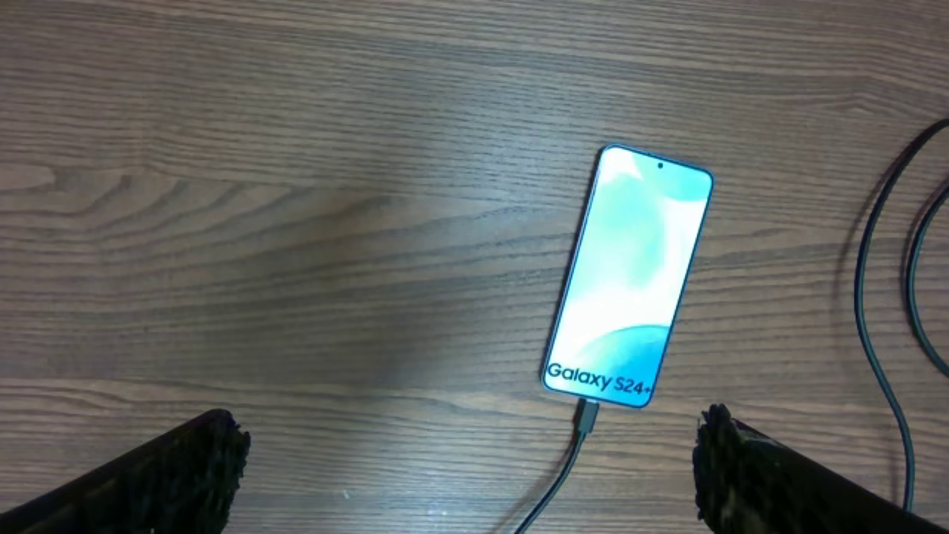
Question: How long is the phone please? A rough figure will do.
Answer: 158 millimetres

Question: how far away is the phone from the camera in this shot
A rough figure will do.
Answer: 298 millimetres

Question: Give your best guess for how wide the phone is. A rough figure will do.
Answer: 75 millimetres

